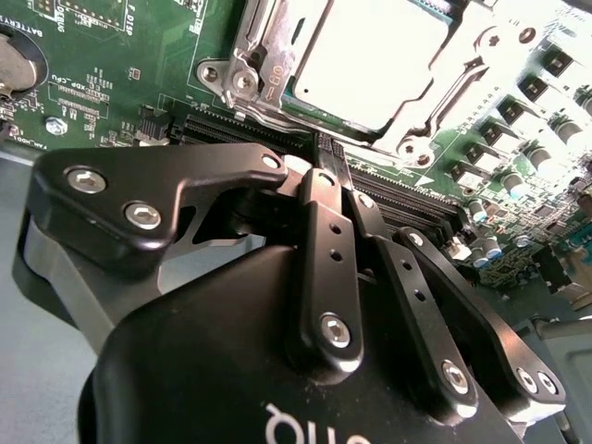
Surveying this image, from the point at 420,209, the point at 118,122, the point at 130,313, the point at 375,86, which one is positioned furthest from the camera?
the point at 420,209

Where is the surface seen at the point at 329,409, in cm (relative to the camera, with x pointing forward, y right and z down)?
(6.2, 0.6, 3.2)

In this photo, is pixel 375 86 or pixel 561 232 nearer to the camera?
pixel 375 86

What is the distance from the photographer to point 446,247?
0.184m

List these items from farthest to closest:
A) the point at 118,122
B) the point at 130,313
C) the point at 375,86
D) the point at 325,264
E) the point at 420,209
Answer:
the point at 420,209 → the point at 118,122 → the point at 375,86 → the point at 325,264 → the point at 130,313

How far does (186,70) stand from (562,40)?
0.436 feet

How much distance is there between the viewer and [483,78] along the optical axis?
13.0 centimetres

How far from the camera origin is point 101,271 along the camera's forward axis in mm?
73

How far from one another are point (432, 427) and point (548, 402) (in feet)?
0.127

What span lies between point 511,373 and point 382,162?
0.098m

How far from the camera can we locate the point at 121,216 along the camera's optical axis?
2.79 inches

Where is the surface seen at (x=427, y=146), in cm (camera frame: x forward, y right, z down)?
(15.6, 5.7, -3.2)

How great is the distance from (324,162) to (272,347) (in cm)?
8.7

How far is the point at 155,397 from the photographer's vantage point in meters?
0.052

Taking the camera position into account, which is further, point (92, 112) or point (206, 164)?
point (92, 112)

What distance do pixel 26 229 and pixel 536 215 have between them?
0.211 m

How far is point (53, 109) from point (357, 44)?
12.1 centimetres

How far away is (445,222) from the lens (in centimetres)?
18.4

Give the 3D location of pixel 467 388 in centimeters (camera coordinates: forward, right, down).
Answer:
(7.2, 3.5, 3.3)

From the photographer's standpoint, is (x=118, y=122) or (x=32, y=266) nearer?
(x=32, y=266)

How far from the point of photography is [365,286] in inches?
3.88

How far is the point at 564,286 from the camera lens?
0.616 feet

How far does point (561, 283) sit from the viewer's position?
0.189 m
